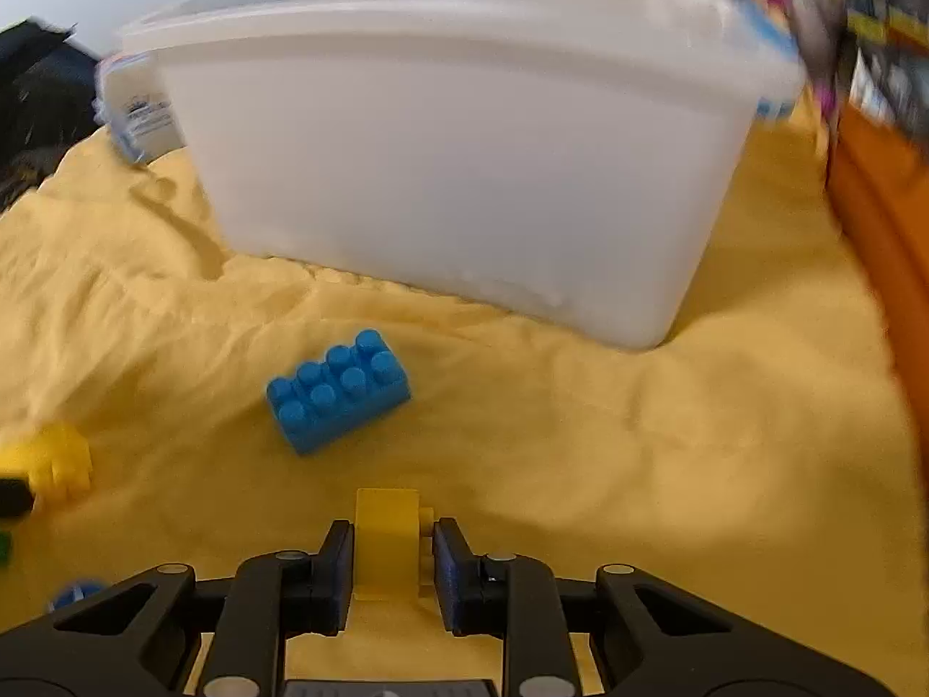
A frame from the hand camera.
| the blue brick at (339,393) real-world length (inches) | 1.9 |
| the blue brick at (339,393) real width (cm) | 2.8 |
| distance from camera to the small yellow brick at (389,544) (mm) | 132 |
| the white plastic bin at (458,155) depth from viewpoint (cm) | 17.7 |
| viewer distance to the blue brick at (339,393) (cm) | 19.2 |
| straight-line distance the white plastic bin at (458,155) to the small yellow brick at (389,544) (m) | 0.135 |
